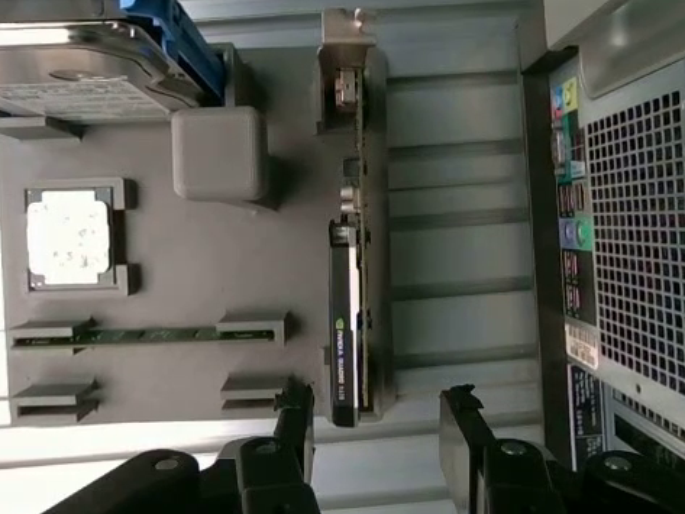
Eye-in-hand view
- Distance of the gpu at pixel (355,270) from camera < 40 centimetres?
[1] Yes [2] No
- 1
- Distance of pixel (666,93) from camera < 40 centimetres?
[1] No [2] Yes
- 2
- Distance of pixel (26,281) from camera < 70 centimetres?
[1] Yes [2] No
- 1
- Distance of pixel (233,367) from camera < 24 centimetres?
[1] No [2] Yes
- 1
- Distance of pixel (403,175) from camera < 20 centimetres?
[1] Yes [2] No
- 2
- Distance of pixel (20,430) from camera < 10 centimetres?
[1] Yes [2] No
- 2
